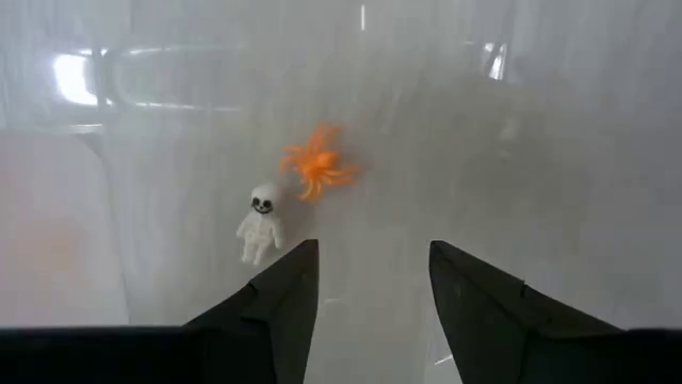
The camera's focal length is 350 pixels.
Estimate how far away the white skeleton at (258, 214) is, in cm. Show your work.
Physical size ≈ 3.3 cm
Edge pixels: (257, 186), (261, 258)
Apparent size = √((261 − 257)² + (258 − 186)²) = 72 px
Distance from the camera = focal length × physical size / apparent size = 350 × 3.3 / 72 = 16.0 cm
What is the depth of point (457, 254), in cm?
9.4
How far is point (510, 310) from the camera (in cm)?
6.4
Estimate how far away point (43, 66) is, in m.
0.16
